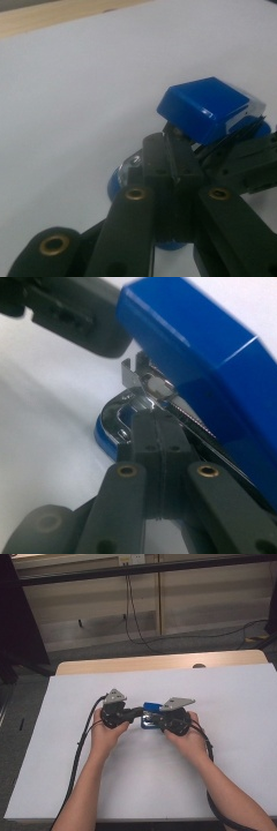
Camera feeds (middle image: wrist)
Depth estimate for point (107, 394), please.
~15.7 centimetres
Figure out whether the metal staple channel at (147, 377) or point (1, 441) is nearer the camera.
The metal staple channel at (147, 377)
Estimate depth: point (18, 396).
~15.6 centimetres
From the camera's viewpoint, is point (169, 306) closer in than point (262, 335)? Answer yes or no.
Yes
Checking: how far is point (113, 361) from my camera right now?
~17.7 centimetres
